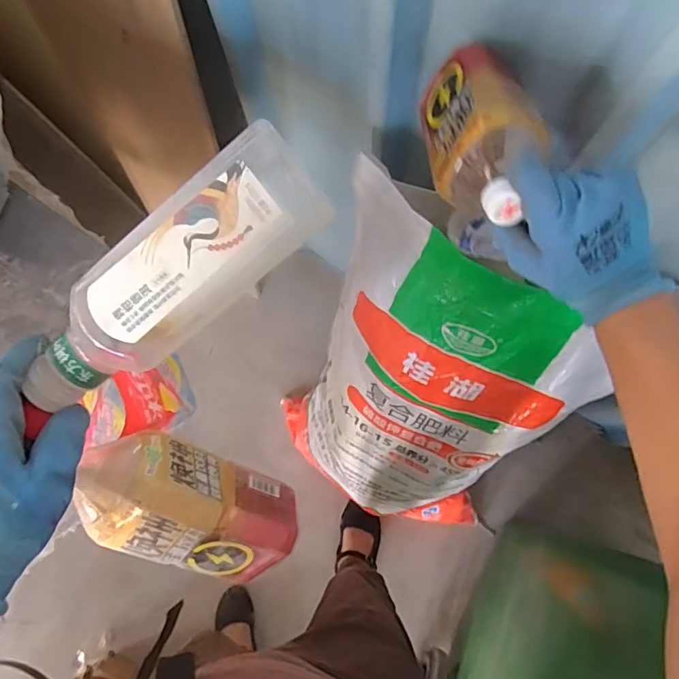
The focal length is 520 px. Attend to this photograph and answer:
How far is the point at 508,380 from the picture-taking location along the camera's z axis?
0.710m

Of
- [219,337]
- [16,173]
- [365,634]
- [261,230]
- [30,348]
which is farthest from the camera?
[219,337]

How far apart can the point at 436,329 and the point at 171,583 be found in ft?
3.211

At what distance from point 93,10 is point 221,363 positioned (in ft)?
2.931

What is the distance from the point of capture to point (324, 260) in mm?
1420

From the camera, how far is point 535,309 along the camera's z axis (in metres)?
0.618

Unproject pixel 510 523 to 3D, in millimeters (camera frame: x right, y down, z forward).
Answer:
(433, 468, 1331)

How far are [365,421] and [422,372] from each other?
0.640 feet

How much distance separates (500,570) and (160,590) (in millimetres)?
804

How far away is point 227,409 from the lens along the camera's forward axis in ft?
4.727

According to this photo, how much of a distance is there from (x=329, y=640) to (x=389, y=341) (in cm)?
39.4

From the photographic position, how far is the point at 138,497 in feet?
1.241

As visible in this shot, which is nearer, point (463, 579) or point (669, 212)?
point (669, 212)

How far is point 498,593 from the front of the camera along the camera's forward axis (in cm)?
111.1

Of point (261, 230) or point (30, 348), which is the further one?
point (30, 348)

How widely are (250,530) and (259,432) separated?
3.332ft

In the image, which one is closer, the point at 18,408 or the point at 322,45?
the point at 18,408

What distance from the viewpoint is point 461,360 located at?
27.65 inches

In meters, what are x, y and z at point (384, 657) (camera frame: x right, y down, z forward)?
(0.053, 0.370, 0.611)

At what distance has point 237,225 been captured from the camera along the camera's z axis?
1.043ft

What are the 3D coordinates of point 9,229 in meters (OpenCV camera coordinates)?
(-0.331, -0.110, 0.527)

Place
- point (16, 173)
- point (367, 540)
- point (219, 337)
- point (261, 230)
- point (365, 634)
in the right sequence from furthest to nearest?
point (219, 337), point (367, 540), point (365, 634), point (16, 173), point (261, 230)

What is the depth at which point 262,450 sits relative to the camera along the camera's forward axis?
1.418 metres
